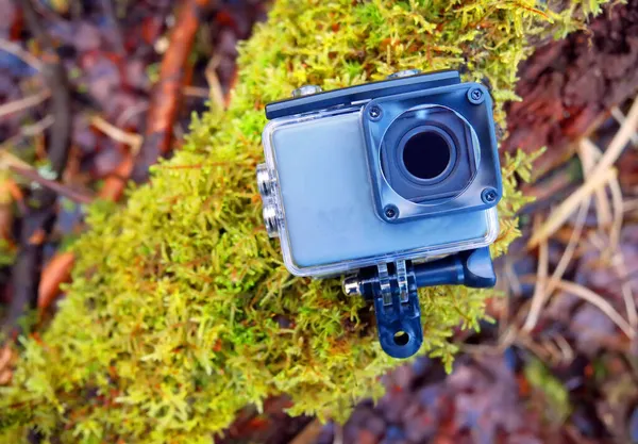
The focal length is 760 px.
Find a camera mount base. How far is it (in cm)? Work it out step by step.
Position in the image: (405, 295)
Edge pixels: (375, 312), (489, 256)
Span in the image = √((489 − 375)² + (312 − 256)²) = 127 px
Physical span ≈ 4.0 cm
Distance = focal length × physical span / span in the image = 760 × 4.0 / 127 = 23.9 cm
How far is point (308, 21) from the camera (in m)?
0.28
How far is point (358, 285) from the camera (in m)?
0.24
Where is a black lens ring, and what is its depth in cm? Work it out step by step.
Position in the image: (422, 131)
Edge pixels: (399, 167), (454, 141)
Span in the image = √((454 − 399)² + (167 − 141)²) = 61 px
Physical span ≈ 1.8 cm
Distance = focal length × physical span / span in the image = 760 × 1.8 / 61 = 22.4 cm
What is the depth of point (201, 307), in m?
0.27
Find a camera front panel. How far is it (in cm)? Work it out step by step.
Position in the image: (348, 200)
Edge pixels: (265, 151), (484, 245)
Span in the image = √((484 − 265)² + (245 − 151)²) = 238 px
Physical span ≈ 7.2 cm
Distance = focal length × physical span / span in the image = 760 × 7.2 / 238 = 23.0 cm
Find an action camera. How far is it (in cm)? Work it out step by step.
Position in the image: (385, 190)
Edge pixels: (336, 89), (421, 341)
Span in the image = √((421 − 336)² + (341 − 89)²) = 266 px
Physical span ≈ 8.0 cm
Distance = focal length × physical span / span in the image = 760 × 8.0 / 266 = 22.9 cm
